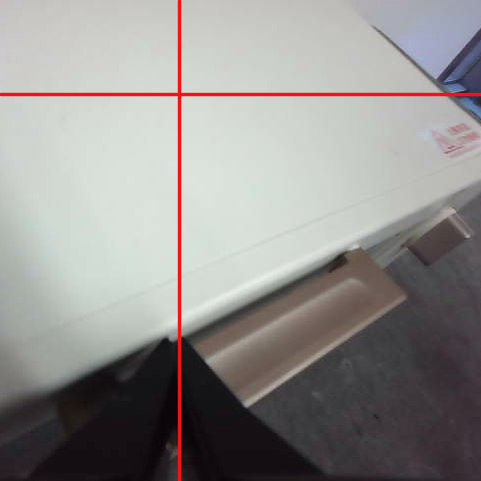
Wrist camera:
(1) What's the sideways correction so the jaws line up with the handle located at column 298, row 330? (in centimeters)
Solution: Right by 4.0 centimeters
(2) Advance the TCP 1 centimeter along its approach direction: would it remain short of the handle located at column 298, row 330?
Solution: Yes
